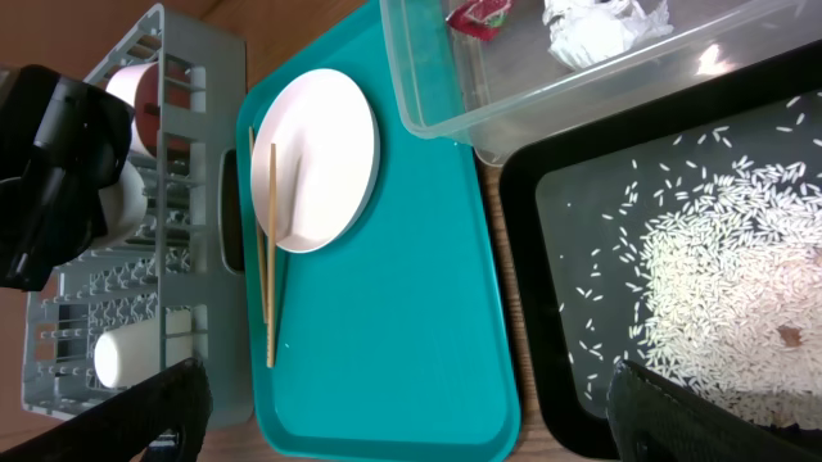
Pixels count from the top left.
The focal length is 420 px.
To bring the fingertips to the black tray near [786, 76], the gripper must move 19 cm to the right, 6 cm up and 15 cm forward.
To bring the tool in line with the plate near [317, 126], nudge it left.
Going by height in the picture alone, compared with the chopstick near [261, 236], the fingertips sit lower.
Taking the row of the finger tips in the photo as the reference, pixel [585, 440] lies below it.
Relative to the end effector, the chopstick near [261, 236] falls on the left.
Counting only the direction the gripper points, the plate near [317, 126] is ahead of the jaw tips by 37 cm.
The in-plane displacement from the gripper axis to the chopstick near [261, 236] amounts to 17 cm to the left and 14 cm down.
